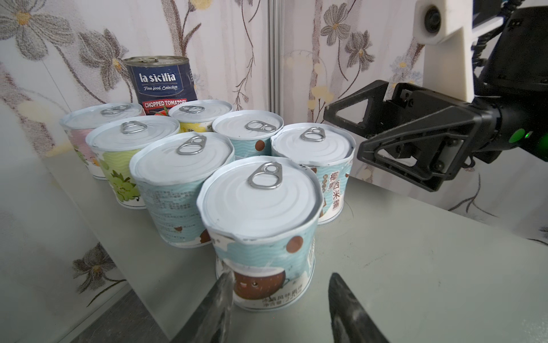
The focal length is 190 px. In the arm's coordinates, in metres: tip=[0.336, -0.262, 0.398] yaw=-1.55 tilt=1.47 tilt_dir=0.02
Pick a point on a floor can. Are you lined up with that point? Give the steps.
Floor can: pixel (261, 226)
Going straight down, the gripper lands at: (278, 279)
Gap right in the image ≈ -0.008 m
Gap up in the image ≈ 0.012 m
Image right, in the arm's axes = (cos(yaw), sin(yaw)) = (cos(-1.55), sin(-1.55)) = (0.021, -1.000)
Image up, in the arm's axes = (-sin(yaw), cos(yaw)) = (1.000, 0.021)
Move = gap right * image right + gap up * image up = -0.008 * (0.021, -1.000) + 0.012 * (1.000, 0.021) = (0.012, 0.008) m
Goal = tip + move = (0.336, -0.262) + (0.012, 0.008) = (0.348, -0.254) m
Distance to move = sqrt(0.012^2 + 0.008^2) = 0.014 m
Lined up (within 0.02 m)? 0.014 < 0.02, so yes
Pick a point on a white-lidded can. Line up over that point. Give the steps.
White-lidded can: pixel (318, 145)
Going straight down, the gripper lands at: (278, 279)
Gap right in the image ≈ 0.035 m
Gap up in the image ≈ 0.095 m
Image right, in the arm's axes = (cos(yaw), sin(yaw)) = (cos(-1.55), sin(-1.55)) = (0.021, -1.000)
Image up, in the arm's axes = (-sin(yaw), cos(yaw)) = (1.000, 0.021)
Move = gap right * image right + gap up * image up = 0.035 * (0.021, -1.000) + 0.095 * (1.000, 0.021) = (0.096, -0.033) m
Goal = tip + move = (0.336, -0.262) + (0.096, -0.033) = (0.432, -0.295) m
Distance to move = sqrt(0.096^2 + (-0.033)^2) = 0.102 m
Lined up before the move (within 0.02 m)? 0.102 >= 0.02, so no
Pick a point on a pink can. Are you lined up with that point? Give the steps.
Pink can: pixel (78, 123)
Going straight down, the gripper lands at: (278, 279)
Gap right in the image ≈ -0.203 m
Gap up in the image ≈ 0.138 m
Image right, in the arm's axes = (cos(yaw), sin(yaw)) = (cos(-1.55), sin(-1.55)) = (0.021, -1.000)
Image up, in the arm's axes = (-sin(yaw), cos(yaw)) = (1.000, 0.021)
Move = gap right * image right + gap up * image up = -0.203 * (0.021, -1.000) + 0.138 * (1.000, 0.021) = (0.134, 0.206) m
Goal = tip + move = (0.336, -0.262) + (0.134, 0.206) = (0.470, -0.056) m
Distance to move = sqrt(0.134^2 + 0.206^2) = 0.246 m
Lined up (within 0.02 m)? 0.246 >= 0.02, so no
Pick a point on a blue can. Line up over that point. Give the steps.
Blue can: pixel (160, 75)
Going straight down, the gripper lands at: (278, 279)
Gap right in the image ≈ -0.138 m
Gap up in the image ≈ 0.196 m
Image right, in the arm's axes = (cos(yaw), sin(yaw)) = (cos(-1.55), sin(-1.55)) = (0.021, -1.000)
Image up, in the arm's axes = (-sin(yaw), cos(yaw)) = (1.000, 0.021)
Move = gap right * image right + gap up * image up = -0.138 * (0.021, -1.000) + 0.196 * (1.000, 0.021) = (0.193, 0.142) m
Goal = tip + move = (0.336, -0.262) + (0.193, 0.142) = (0.529, -0.120) m
Distance to move = sqrt(0.193^2 + 0.142^2) = 0.240 m
Lined up before the move (within 0.02 m)? 0.240 >= 0.02, so no
